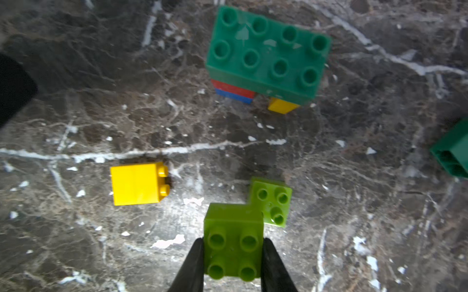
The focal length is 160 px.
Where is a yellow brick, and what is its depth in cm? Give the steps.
Position in the image: (139, 184)
Endpoints: (112, 186), (164, 181)
Span in pixels = √((164 − 112)² + (186 − 181)²) = 52 px
Physical span ≈ 4.3 cm
Depth = focal length × physical span ÷ span in pixels = 160 × 4.3 ÷ 52 = 13.2 cm
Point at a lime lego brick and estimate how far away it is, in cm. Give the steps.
Position in the image: (270, 193)
Endpoints: (249, 198), (289, 205)
Span in pixels = √((289 − 249)² + (205 − 198)²) = 41 px
Physical span ≈ 3.3 cm
Depth = focal length × physical span ÷ span in pixels = 160 × 3.3 ÷ 41 = 12.9 cm
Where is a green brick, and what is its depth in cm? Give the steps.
Position in the image: (233, 225)
Endpoints: (203, 240), (262, 243)
Span in pixels = √((262 − 203)² + (243 − 240)²) = 59 px
Physical span ≈ 3.1 cm
Depth = focal length × physical span ÷ span in pixels = 160 × 3.1 ÷ 59 = 8.4 cm
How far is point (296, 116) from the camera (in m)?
0.149
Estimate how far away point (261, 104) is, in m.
0.148
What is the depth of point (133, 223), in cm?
15.7
